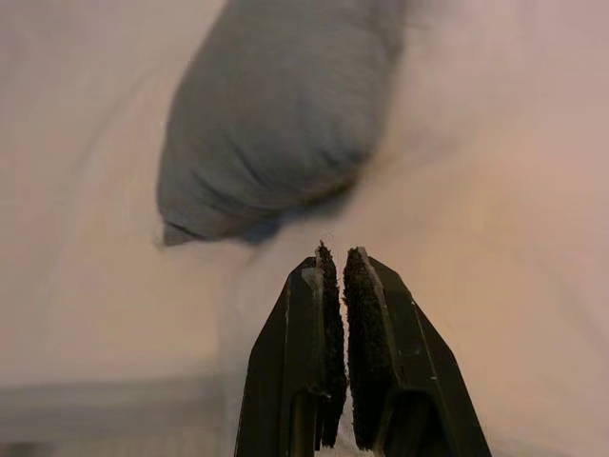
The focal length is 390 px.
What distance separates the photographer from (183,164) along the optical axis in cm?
31.4

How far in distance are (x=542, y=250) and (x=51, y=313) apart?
1.351 feet

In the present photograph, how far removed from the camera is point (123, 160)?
440 millimetres

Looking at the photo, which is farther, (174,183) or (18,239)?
(18,239)

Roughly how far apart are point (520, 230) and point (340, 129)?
0.121 metres

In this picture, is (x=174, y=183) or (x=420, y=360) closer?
(x=420, y=360)

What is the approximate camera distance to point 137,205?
1.346ft

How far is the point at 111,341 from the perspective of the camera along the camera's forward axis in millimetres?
353

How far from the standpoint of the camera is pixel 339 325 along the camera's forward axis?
0.086 metres

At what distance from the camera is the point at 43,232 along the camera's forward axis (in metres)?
0.407

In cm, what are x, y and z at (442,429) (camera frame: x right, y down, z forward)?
(2.2, 3.3, 6.1)

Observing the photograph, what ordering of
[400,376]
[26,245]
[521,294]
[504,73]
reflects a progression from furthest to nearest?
[26,245] → [504,73] → [521,294] → [400,376]

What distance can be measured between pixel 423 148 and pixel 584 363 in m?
0.149

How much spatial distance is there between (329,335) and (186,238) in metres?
0.332

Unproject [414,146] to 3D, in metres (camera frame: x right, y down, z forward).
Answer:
(0.074, -0.051, 0.257)

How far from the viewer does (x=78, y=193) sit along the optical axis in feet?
1.394

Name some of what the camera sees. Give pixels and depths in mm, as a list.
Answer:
- grey pillow [277, 104]: 242 mm

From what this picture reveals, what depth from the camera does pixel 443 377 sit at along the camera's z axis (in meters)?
0.068
